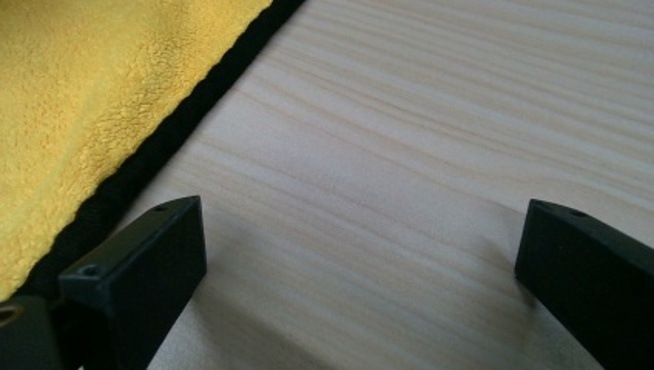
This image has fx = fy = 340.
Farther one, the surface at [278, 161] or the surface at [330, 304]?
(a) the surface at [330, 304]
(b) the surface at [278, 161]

(b) the surface at [278, 161]

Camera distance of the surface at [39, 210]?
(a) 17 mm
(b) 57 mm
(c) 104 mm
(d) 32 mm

(c) 104 mm

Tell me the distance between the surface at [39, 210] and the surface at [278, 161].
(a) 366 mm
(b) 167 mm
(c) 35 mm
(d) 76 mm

(d) 76 mm

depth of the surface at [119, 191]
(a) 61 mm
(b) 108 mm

(b) 108 mm

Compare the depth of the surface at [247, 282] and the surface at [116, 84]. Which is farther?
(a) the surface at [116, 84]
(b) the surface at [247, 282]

(a) the surface at [116, 84]

